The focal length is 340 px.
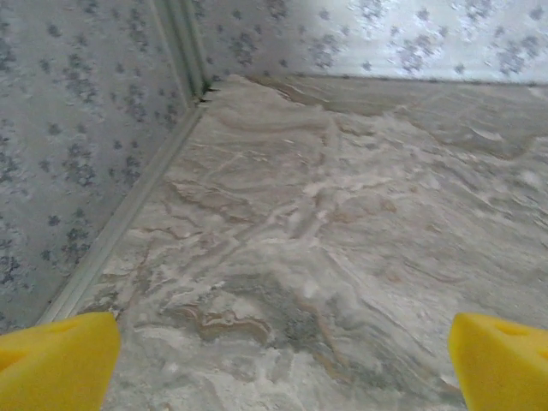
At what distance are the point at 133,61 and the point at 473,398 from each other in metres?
0.451

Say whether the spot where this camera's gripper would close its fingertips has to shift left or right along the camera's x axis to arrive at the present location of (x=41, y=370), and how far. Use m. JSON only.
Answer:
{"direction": "left", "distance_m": 0.049}

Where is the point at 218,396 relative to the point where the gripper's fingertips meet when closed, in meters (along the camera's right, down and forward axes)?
(-0.040, 0.091, 0.126)

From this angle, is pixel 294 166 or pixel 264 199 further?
pixel 294 166

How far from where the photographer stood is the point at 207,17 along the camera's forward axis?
17.97 inches

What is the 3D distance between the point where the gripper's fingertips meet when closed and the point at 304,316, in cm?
16.5

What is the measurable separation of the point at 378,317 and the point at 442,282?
5.9 centimetres

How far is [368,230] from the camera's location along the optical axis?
0.294 metres

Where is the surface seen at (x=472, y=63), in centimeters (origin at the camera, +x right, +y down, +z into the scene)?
(24.3, -17.8, 41.6)

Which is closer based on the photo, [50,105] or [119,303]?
[119,303]

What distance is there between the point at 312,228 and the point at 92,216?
0.247m

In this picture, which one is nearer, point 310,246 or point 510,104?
point 310,246

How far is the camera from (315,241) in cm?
29.3

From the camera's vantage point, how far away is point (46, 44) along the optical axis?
0.966 ft

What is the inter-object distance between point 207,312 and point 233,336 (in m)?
0.029

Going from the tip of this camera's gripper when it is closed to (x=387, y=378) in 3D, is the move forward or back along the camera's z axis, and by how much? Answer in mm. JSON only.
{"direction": "forward", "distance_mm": 124}

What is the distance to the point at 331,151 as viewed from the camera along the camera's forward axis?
36.7 centimetres

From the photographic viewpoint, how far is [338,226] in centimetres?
30.0

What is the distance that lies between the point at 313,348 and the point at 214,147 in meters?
0.250

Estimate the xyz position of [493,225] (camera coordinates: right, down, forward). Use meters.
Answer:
(0.184, 0.017, 0.285)

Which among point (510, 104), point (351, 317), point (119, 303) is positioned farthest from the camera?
point (510, 104)

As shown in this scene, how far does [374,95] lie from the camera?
1.408ft

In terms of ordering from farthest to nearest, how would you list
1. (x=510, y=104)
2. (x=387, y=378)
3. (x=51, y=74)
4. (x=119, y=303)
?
(x=510, y=104)
(x=51, y=74)
(x=119, y=303)
(x=387, y=378)

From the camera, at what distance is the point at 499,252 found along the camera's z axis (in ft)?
0.879

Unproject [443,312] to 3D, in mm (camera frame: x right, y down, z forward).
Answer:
(119, 77, 241)

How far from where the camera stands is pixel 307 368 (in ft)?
0.740

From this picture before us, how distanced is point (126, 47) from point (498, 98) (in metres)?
0.447
